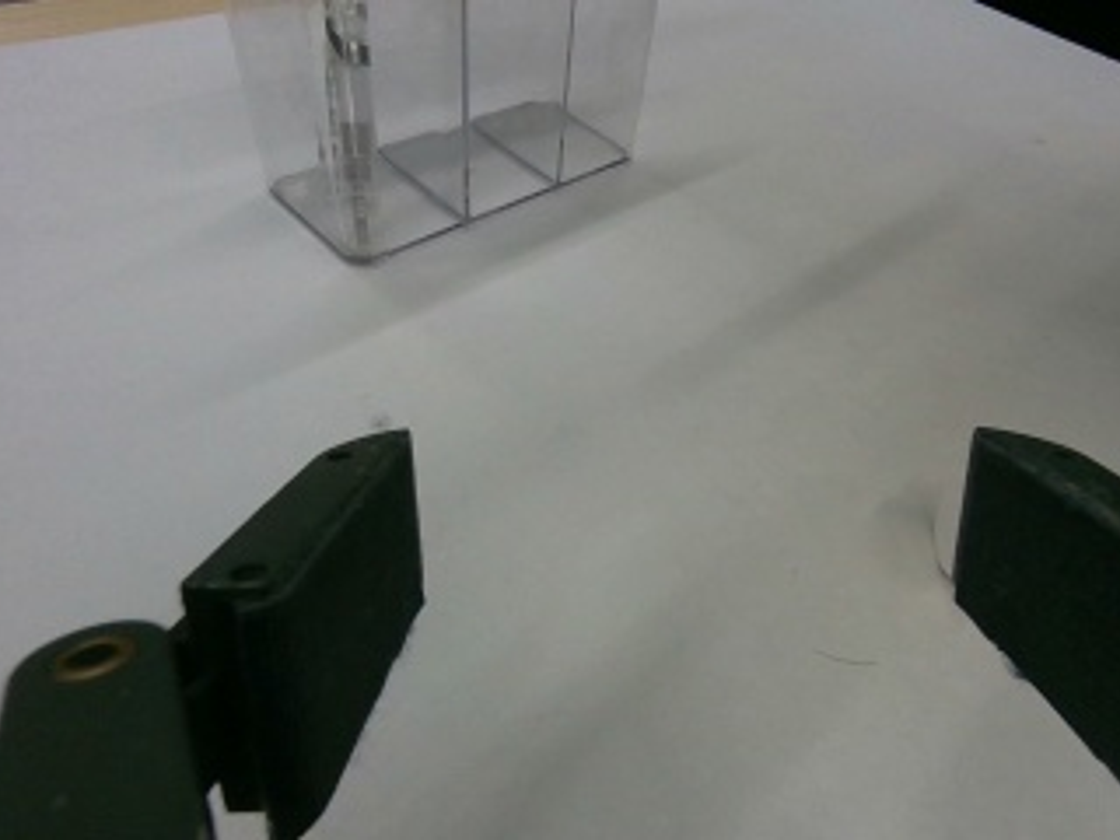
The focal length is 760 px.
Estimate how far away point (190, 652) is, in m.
0.065
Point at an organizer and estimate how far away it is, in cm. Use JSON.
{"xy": [435, 106], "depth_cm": 21.9}
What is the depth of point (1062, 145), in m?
0.372
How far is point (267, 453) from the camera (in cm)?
18.6
